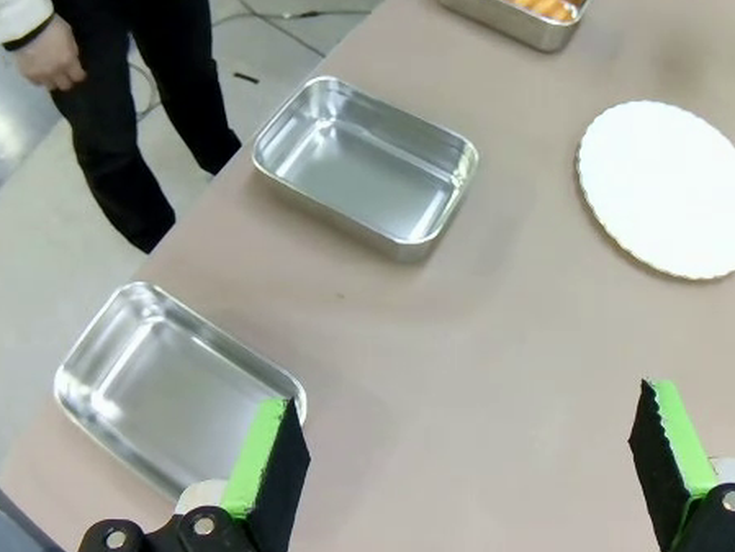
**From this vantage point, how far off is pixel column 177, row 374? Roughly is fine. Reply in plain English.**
Depth: 19 inches.

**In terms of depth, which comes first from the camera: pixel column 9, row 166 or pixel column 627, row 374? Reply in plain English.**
It's pixel column 627, row 374.

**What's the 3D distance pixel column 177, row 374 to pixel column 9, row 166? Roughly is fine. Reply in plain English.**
Roughly 63 inches.

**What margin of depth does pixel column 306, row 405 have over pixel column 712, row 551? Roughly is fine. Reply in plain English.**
That's about 16 inches.

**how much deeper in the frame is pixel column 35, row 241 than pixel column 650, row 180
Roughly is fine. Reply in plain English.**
Pixel column 35, row 241 is farther by 39 inches.

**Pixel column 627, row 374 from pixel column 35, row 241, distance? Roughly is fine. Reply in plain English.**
~63 inches

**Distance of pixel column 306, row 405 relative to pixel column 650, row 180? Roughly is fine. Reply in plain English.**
Close to 16 inches.

